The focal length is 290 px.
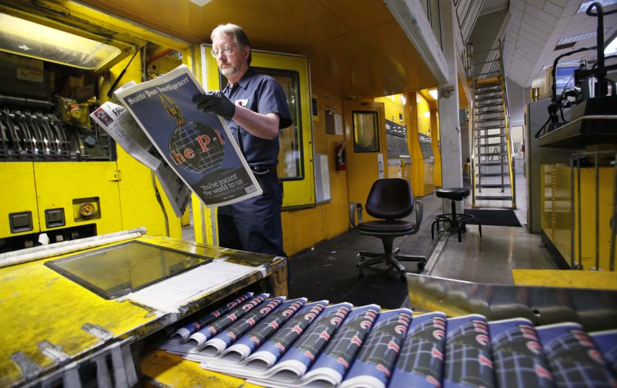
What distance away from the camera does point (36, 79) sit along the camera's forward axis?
2.10 metres

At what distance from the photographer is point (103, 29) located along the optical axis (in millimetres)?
2043

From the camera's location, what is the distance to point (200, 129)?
3.89 ft

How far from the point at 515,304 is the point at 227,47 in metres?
1.50

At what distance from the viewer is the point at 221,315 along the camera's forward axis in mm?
757

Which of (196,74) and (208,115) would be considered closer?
(208,115)

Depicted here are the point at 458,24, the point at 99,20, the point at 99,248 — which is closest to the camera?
the point at 99,248

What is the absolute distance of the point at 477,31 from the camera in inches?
380

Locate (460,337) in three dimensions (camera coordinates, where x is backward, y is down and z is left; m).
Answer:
(-0.54, 0.27, -0.29)

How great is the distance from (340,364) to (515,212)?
5884 mm

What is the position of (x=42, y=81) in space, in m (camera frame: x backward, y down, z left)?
(-2.14, -0.83, 1.96)

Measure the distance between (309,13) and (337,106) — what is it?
2.42 meters

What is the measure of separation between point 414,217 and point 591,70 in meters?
4.07

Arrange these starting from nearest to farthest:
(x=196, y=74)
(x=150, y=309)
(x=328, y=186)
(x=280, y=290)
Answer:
(x=150, y=309) → (x=280, y=290) → (x=196, y=74) → (x=328, y=186)

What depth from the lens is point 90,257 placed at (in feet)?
3.80

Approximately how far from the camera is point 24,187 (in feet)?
6.19

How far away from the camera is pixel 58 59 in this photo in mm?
2207

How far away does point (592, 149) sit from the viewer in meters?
1.67

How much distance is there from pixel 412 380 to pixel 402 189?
287cm

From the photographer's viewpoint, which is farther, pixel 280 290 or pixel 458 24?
pixel 458 24

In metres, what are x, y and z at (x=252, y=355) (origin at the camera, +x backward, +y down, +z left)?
(-0.58, 0.32, 0.11)

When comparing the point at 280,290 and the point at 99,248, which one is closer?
the point at 280,290

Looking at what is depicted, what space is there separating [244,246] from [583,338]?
1246mm
